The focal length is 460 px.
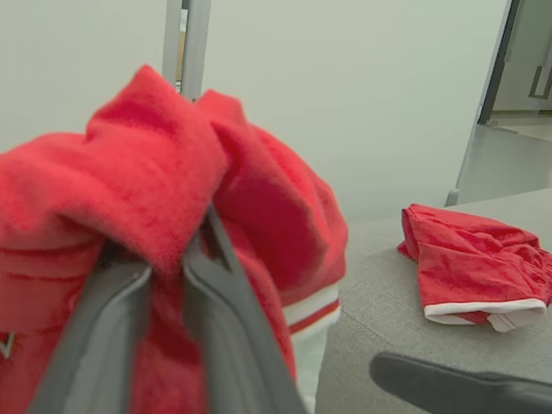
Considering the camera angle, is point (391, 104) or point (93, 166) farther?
point (391, 104)

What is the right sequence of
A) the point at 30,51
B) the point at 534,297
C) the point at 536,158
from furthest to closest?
the point at 536,158 > the point at 30,51 > the point at 534,297

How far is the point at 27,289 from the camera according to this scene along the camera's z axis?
82mm

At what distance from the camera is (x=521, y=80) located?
4.891m

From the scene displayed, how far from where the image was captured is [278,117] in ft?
3.262

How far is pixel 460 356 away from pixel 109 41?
2.055 ft

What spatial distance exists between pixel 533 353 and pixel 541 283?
0.074 metres

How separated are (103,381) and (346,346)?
20.60 inches

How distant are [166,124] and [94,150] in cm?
1.5

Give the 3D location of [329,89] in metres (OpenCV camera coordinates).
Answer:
(0.115, -0.259, 1.063)

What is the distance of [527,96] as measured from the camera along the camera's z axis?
4995mm

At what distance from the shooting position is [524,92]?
4.960 metres

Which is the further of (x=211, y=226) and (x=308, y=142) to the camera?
(x=308, y=142)

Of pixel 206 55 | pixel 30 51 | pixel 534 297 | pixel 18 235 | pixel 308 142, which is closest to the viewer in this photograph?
pixel 18 235

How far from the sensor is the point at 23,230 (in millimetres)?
71

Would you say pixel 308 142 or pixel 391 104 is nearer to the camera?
pixel 308 142

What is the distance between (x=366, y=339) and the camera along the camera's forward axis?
1.813 ft

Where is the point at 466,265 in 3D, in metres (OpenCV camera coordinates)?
(0.193, 0.060, 0.551)

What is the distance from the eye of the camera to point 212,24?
815 mm

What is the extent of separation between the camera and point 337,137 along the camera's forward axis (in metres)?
1.134

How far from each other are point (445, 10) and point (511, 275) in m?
0.900

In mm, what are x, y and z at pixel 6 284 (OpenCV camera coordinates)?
(-51, 15, 80)

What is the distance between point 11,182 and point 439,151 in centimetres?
144.5
